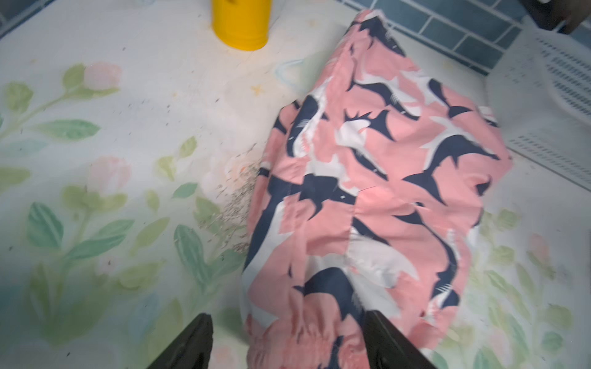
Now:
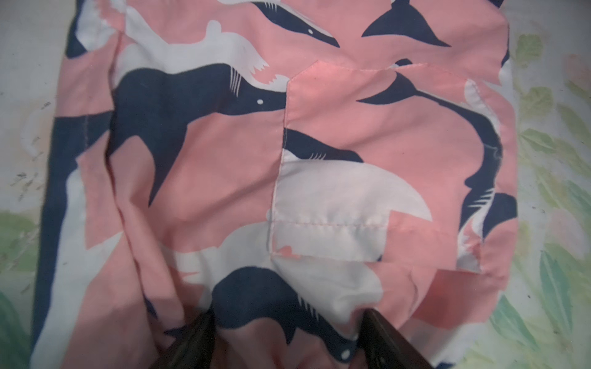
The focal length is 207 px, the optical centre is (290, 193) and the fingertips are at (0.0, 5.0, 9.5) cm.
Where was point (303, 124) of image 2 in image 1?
[362, 217]
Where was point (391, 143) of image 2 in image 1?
[406, 243]
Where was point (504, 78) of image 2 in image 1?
[471, 234]
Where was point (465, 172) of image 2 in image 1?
[437, 269]
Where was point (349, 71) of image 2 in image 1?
[390, 197]
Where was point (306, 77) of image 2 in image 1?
[368, 192]
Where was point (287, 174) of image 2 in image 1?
[354, 239]
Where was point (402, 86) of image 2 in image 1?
[416, 217]
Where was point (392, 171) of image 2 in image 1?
[404, 255]
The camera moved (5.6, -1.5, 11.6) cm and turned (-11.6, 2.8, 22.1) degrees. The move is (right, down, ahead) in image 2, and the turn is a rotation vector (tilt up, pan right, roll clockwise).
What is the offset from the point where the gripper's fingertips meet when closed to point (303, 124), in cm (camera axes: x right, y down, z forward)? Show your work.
Match in image 1: (362, 217)
Lens distortion: small
Without the rotation = (362, 217) rotated by (11.6, -2.8, -22.1) degrees = (347, 149)
Shift in x = 347 − 303 = 44 px
Pixels from centre = 347 − 290 = 57 px
Depth = (focal length × move right − pixels from centre × move ahead) / shift = (207 × 5.6 − 57 × 11.6) / 44 = (1159.2 − 661.2) / 44 = 498 / 44 = 11.3 cm
Right of the camera ≈ 0.7 cm
Down from the camera ≈ -3.6 cm
Offset = (right, down, depth) − fingertips = (0.7, -3.6, 11.3) − (0.0, 5.0, 9.5) = (0.7, -8.6, 1.8) cm
Between the fingers? no
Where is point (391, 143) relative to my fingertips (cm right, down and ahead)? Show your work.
Match in image 1: (406, 243)
Lens distortion: small, but non-square pixels can throw off triangulation
Depth by eye ≈ 10.3 cm
Right of the camera ≈ 5.1 cm
Down from the camera ≈ -2.3 cm
Offset = (right, down, depth) − fingertips = (5.1, -2.3, 10.3) − (0.0, 5.0, 9.5) = (5.1, -7.3, 0.8) cm
Between the fingers? no
